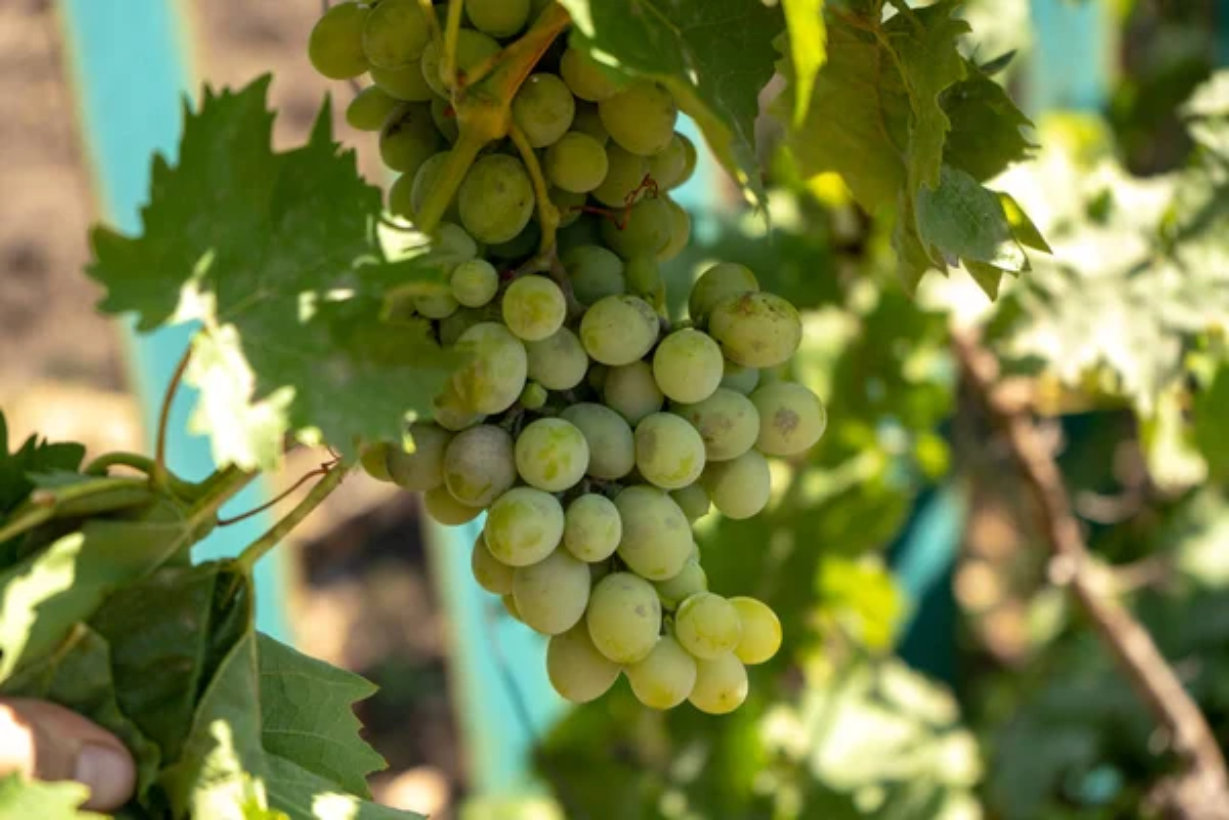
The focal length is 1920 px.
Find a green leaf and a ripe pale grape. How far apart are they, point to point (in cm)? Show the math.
Green leaf: pixel (314, 716), depth ≈ 42.5 cm
Ripe pale grape: pixel (652, 534), depth ≈ 40.5 cm
Difference in the image plane ≈ 8.5 cm
Depth difference = 42.5 - 40.5 = 2.0 cm
Straight-line distance = √(difference in the image plane² + depth difference²) = √(8.5² + 2.0²) = 8.7 cm
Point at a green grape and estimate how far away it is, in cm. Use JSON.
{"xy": [756, 329], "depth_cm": 41.4}
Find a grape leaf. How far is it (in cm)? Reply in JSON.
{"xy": [273, 283], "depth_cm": 39.3}
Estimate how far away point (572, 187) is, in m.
0.418
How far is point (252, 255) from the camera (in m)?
0.393
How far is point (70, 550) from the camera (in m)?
0.391
